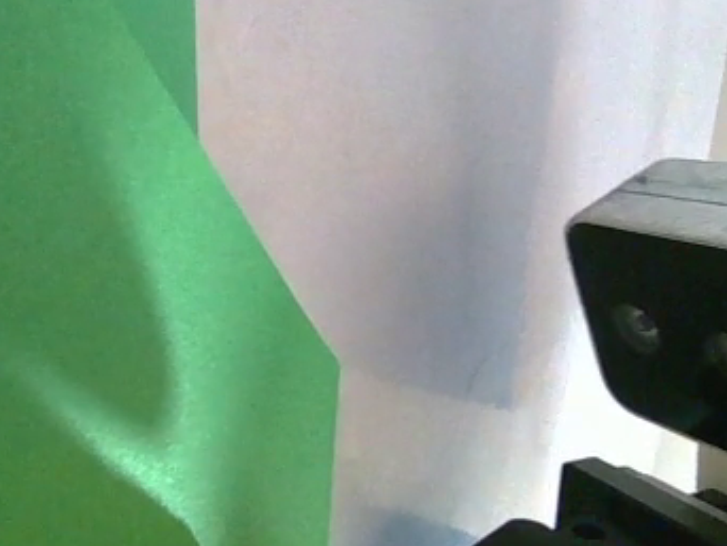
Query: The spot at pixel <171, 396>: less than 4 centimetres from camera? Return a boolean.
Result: false
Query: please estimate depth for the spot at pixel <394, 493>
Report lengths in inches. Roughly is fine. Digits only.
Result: 7
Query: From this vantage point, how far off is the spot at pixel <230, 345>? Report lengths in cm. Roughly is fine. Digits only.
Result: 9
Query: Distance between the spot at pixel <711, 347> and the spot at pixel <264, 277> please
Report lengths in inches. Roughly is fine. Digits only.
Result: 3
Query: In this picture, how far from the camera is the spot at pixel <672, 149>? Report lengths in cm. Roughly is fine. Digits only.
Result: 42
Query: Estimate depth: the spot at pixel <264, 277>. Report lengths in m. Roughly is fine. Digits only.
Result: 0.09
